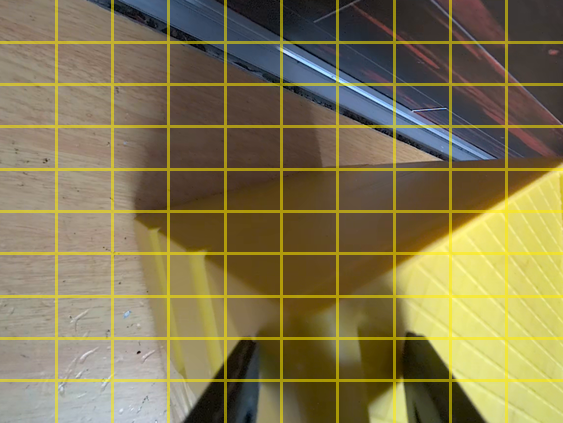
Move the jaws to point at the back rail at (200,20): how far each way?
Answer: Depth aside, aligning with the back rail at (200,20) needs a move of 11.3cm left and 6.3cm up.
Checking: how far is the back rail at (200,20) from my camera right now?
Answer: Relative to the camera, the back rail at (200,20) sits at a depth of 29.7cm.
